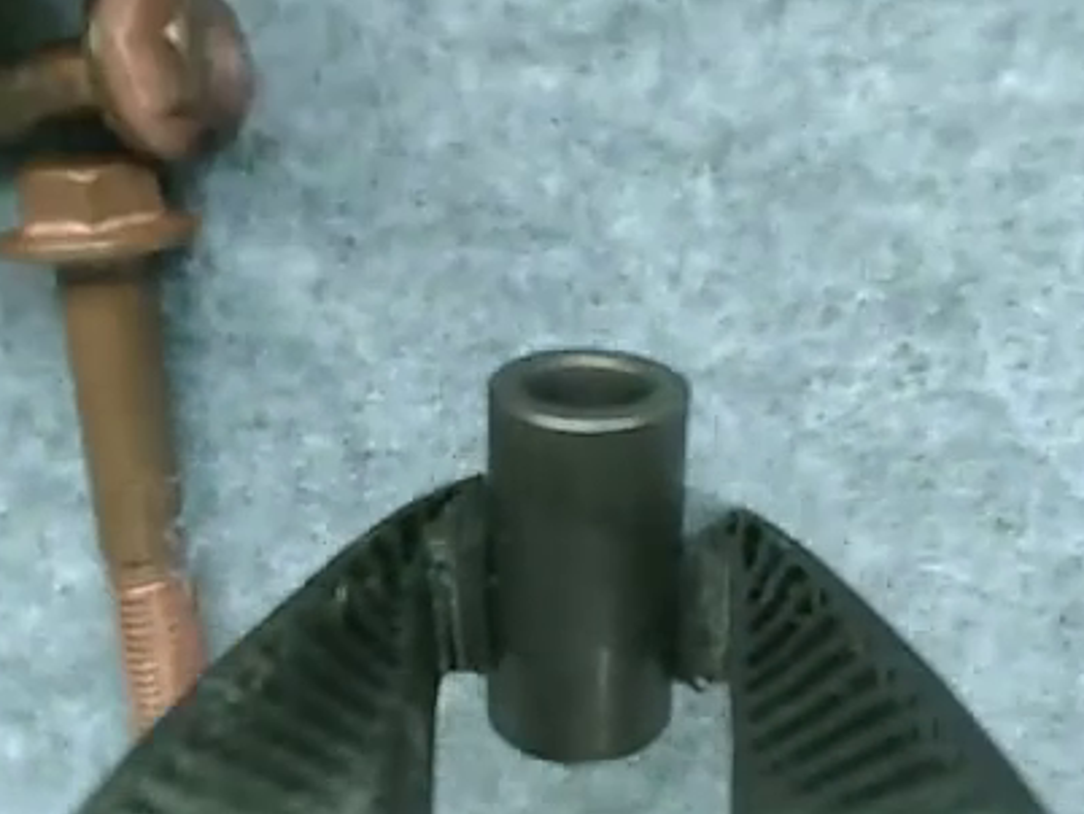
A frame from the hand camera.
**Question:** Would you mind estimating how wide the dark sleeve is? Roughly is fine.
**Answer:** 2 centimeters

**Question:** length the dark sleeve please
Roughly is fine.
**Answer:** 4 centimeters

